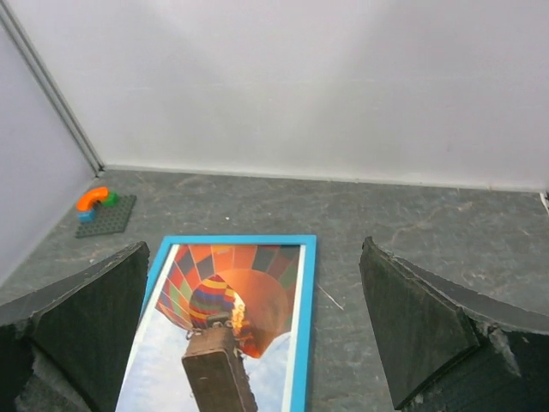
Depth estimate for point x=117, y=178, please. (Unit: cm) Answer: 105.1
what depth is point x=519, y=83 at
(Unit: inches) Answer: 25.9
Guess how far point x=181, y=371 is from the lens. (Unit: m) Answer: 0.600
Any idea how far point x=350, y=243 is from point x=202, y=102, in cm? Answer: 47.1
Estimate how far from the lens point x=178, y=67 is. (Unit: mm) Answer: 825
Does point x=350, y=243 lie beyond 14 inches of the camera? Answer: yes
